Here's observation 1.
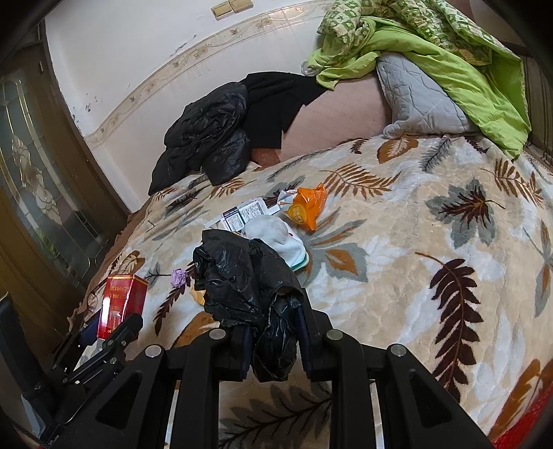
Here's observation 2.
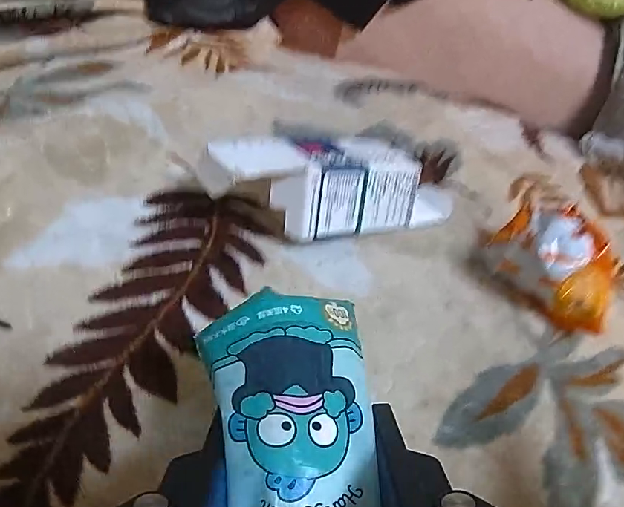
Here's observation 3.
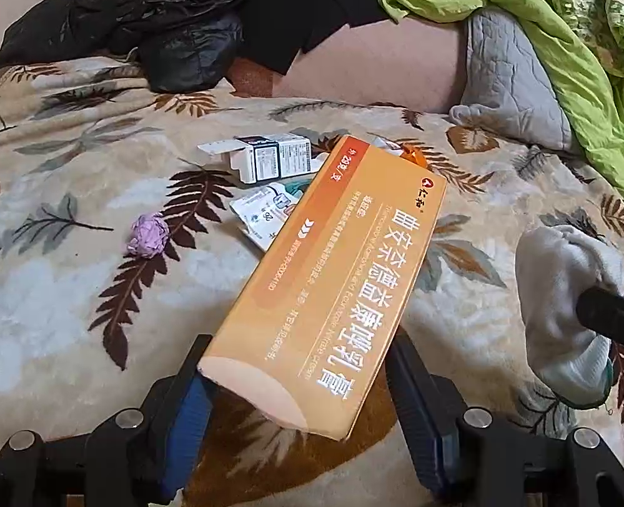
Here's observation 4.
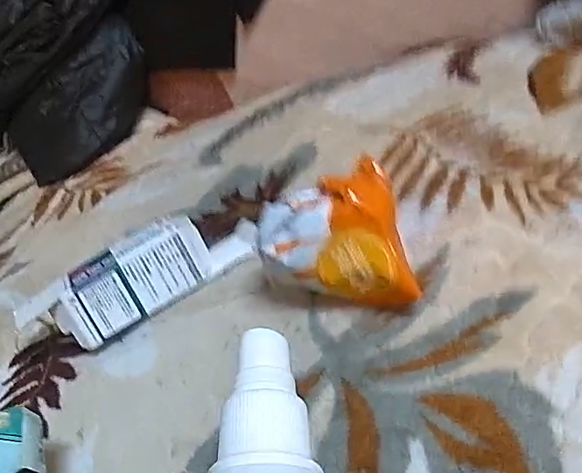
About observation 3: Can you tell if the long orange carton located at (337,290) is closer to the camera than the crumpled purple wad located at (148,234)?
Yep.
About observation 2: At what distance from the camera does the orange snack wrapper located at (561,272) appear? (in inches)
Approx. 8.2 inches.
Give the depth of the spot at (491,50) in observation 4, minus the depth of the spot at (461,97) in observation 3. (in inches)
-9.7 inches.
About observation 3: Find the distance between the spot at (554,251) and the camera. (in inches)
Approx. 6.0 inches.
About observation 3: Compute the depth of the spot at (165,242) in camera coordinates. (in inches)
Approx. 10.4 inches.
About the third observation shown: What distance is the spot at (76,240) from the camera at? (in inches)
Approx. 9.7 inches.
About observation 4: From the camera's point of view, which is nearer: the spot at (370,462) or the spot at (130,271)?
The spot at (370,462).
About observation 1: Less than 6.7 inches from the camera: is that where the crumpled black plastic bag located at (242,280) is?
Yep.
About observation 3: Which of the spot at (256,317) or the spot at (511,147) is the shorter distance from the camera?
The spot at (256,317).
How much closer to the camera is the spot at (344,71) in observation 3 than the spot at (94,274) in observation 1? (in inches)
4.2 inches.
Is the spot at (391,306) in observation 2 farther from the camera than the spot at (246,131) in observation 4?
Nope.
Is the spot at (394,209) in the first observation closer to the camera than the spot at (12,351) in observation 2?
Nope.
